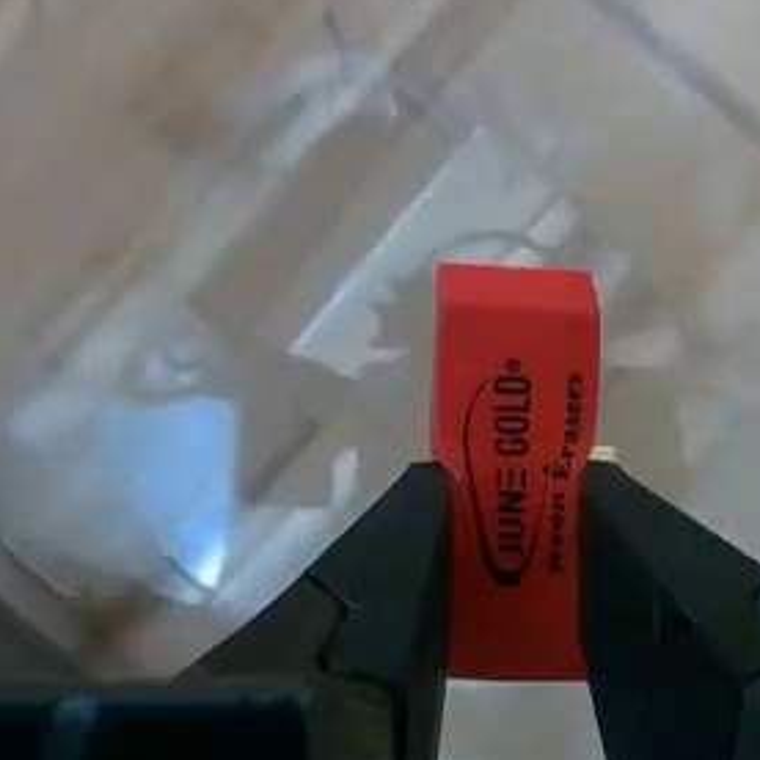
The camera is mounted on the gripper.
Question: Give me a length estimate for the red eraser at x=510, y=472.
(A) 1.8 inches (B) 4.3 inches (C) 6.7 inches (D) 2.8 inches
Answer: A

Question: I need the width of the red eraser at x=510, y=472.
Answer: 0.6 inches.

